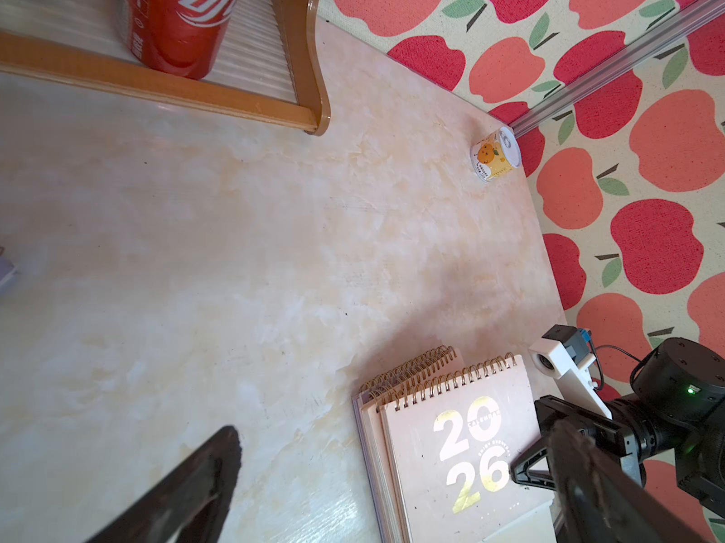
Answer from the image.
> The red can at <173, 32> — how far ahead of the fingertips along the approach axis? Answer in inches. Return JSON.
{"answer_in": 7}
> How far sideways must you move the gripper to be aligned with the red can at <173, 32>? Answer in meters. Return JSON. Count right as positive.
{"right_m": -0.15}
